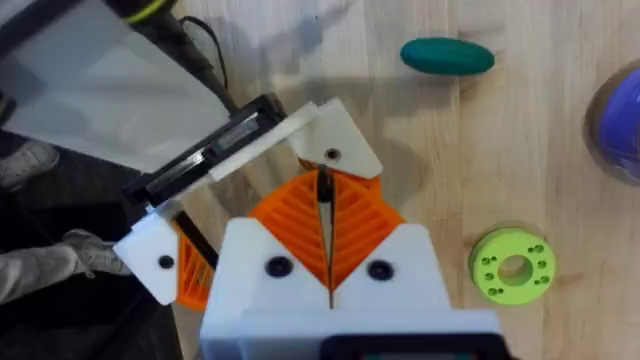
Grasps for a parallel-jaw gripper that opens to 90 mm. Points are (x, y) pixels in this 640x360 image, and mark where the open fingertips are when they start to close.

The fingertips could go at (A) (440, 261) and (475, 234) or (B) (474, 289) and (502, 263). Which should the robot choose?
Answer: B

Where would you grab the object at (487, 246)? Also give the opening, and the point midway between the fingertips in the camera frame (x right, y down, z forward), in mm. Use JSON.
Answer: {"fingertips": [[471, 292], [505, 265]], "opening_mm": 50, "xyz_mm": [189, 122, 422]}

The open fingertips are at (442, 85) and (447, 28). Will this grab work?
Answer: Yes

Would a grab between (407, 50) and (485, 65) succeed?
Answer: No

